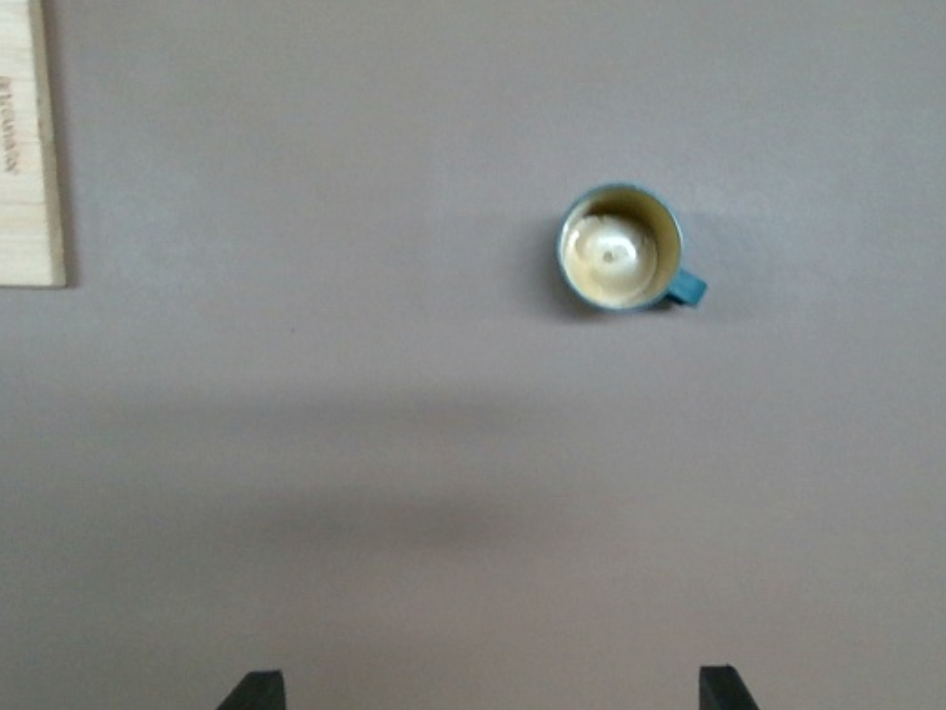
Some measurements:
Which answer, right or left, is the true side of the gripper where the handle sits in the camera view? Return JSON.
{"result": "right"}
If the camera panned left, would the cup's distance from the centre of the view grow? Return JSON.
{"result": "yes"}
